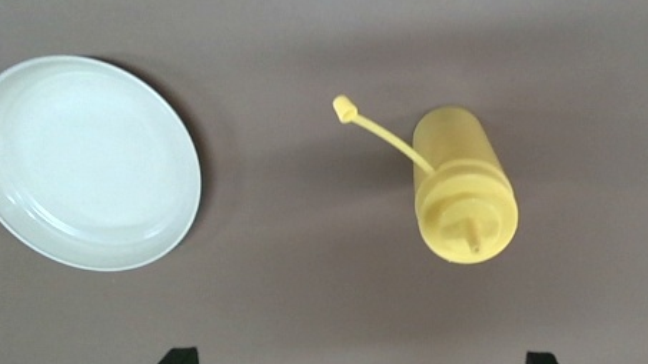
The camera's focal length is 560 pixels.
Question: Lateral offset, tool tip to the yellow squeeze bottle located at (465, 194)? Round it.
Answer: About 2 in to the right, I think.

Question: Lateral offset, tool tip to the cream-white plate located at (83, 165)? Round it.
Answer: About 11 in to the left, I think.

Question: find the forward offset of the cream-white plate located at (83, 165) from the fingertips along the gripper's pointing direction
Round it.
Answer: 13 in in the pointing direction.

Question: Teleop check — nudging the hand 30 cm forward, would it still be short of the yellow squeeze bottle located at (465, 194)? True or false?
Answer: false

